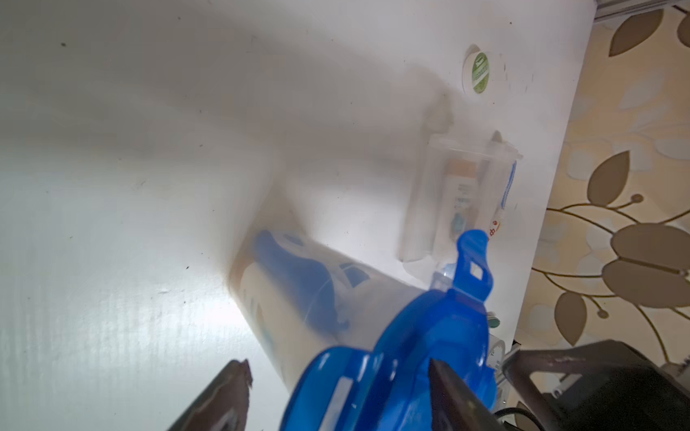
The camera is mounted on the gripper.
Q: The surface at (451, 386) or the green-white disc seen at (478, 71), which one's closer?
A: The surface at (451, 386).
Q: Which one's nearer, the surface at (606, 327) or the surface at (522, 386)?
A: The surface at (522, 386).
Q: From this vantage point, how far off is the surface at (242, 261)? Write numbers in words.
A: Eight inches.
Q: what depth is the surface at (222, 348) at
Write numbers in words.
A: Eight inches.
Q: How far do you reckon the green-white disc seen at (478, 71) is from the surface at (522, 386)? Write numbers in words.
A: Twelve inches.
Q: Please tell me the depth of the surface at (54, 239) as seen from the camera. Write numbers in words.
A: Five inches.
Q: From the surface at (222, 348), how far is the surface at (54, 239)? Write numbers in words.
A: Five inches.
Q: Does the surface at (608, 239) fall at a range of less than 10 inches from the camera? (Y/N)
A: N.
